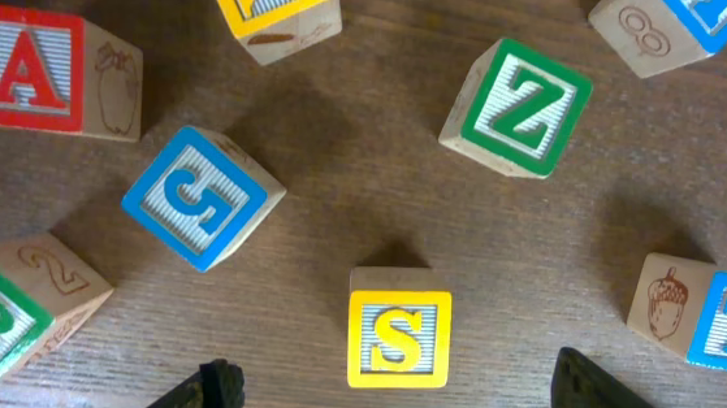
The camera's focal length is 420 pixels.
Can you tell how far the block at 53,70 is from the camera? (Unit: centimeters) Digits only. 10.9
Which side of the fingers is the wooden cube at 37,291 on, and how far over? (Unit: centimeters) left 9.8
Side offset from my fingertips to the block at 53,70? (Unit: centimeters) left 8.5
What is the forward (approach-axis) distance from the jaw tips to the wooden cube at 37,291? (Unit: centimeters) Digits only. 2.9
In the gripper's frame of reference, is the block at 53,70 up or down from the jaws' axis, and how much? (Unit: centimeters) up 6.2
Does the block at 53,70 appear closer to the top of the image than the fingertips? yes
